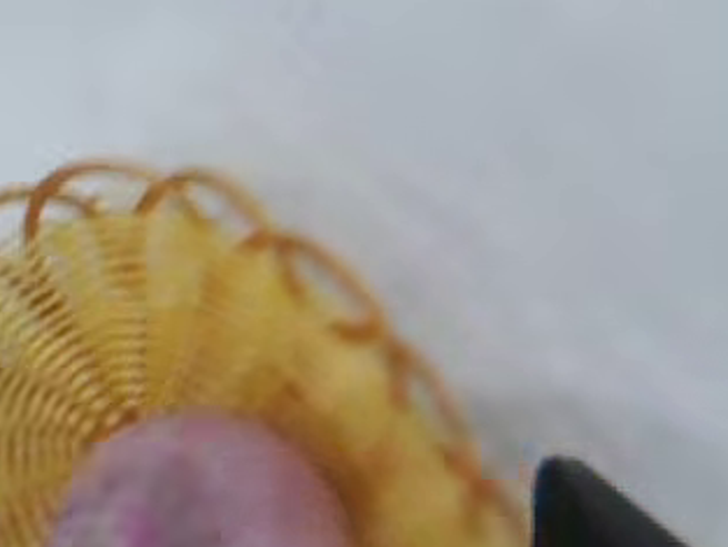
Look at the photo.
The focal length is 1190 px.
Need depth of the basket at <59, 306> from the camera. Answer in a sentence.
The basket at <59, 306> has a depth from the camera of 25.8 centimeters.
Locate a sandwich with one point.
I can't tell, because I don't see any sandwich.
